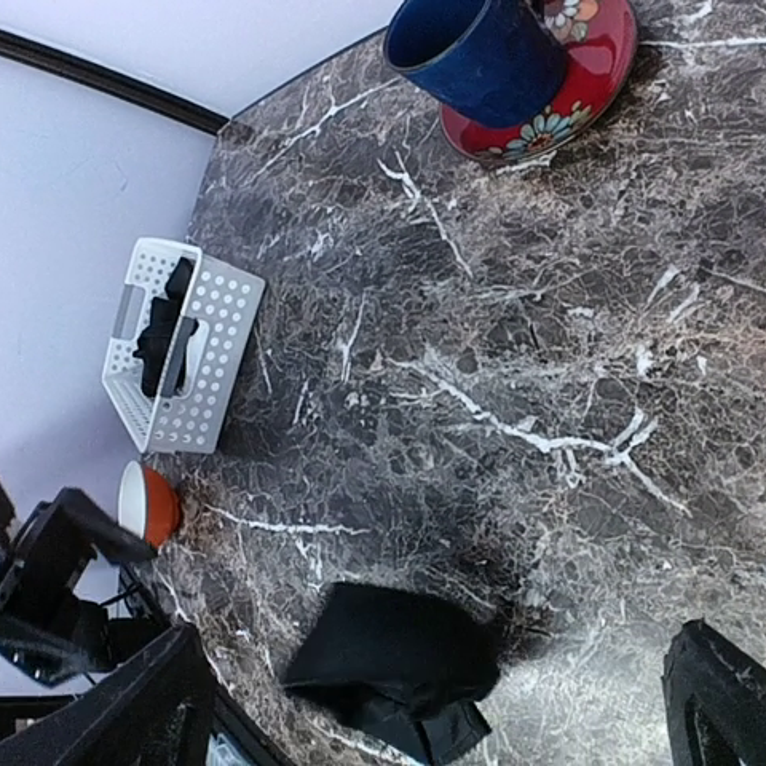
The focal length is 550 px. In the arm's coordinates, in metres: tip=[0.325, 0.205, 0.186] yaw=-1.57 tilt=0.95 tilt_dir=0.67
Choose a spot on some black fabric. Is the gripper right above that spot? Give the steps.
Black fabric: pixel (399, 663)
Spot straight below the gripper: (696, 566)
Error right in the image ≈ -0.131 m
Error up in the image ≈ -0.048 m
Image right, in the arm's axes = (cos(yaw), sin(yaw)) = (cos(-1.57), sin(-1.57)) = (0.001, -1.000)
Image up, in the arm's axes = (-sin(yaw), cos(yaw)) = (1.000, 0.001)
Move = error right * image right + error up * image up = -0.131 * (0.001, -1.000) + (-0.048) * (1.000, 0.001) = (-0.048, 0.131) m
Target = tip + move = (0.325, 0.205) + (-0.048, 0.131) = (0.277, 0.336) m
Length of the move = sqrt((-0.048)^2 + 0.131^2) = 0.140 m
Lined up (within 0.02 m)? 0.140 >= 0.02, so no
